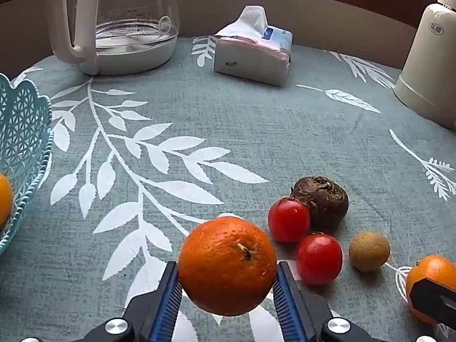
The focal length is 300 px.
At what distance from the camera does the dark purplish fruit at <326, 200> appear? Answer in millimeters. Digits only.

191

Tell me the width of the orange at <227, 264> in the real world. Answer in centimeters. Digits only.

3.7

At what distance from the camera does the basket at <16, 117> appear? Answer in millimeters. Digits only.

190

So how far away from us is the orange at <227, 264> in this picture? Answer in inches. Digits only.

4.0

